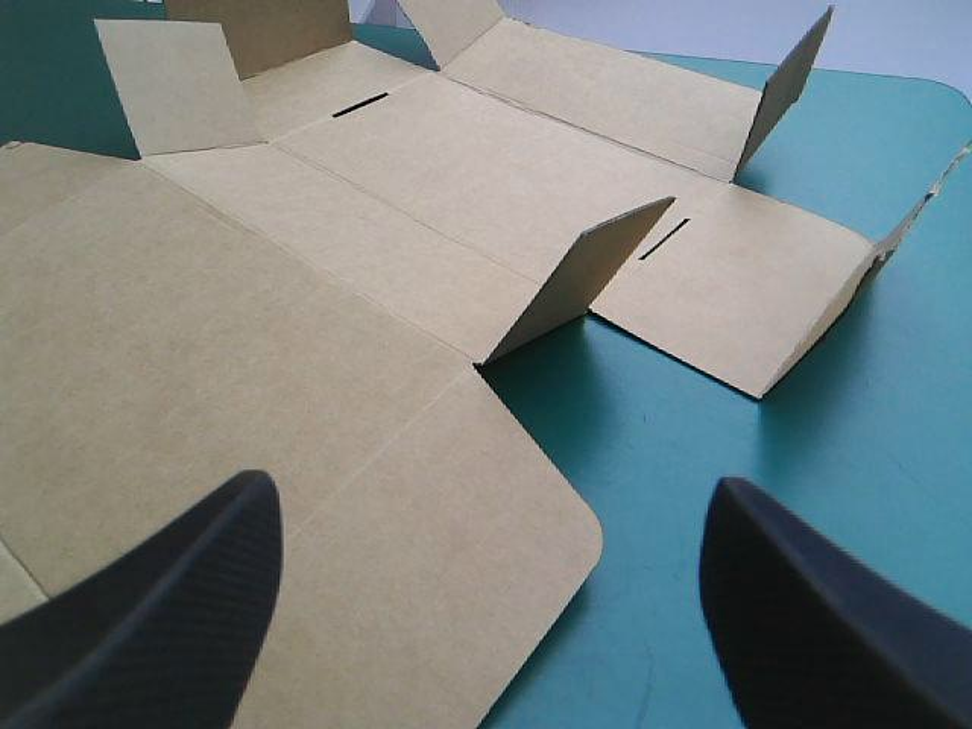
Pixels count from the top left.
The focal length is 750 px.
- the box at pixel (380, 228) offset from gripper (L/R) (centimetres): left 6.7
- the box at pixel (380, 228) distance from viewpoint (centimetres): 46.9
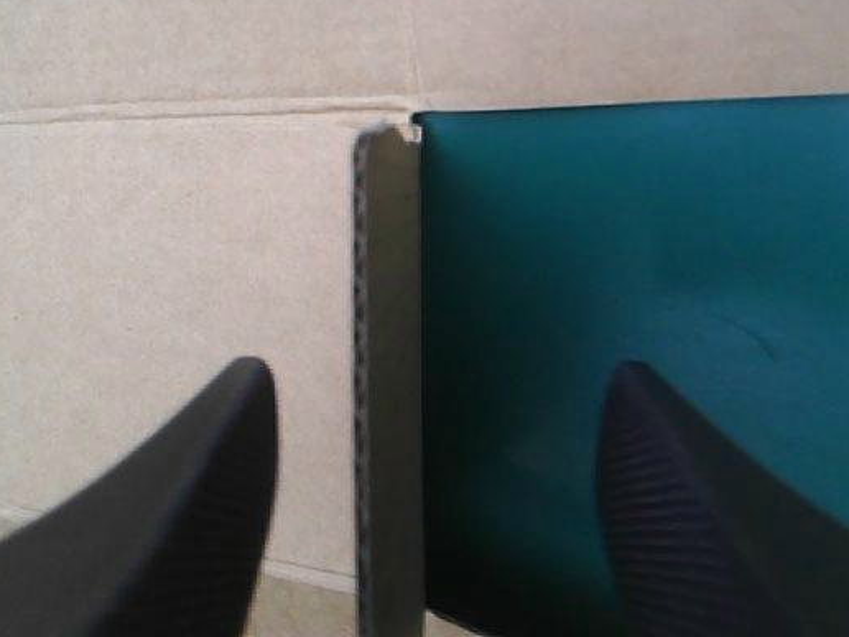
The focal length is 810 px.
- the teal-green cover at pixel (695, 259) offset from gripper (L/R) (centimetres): right 4.8
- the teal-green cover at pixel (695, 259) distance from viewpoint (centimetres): 15.0
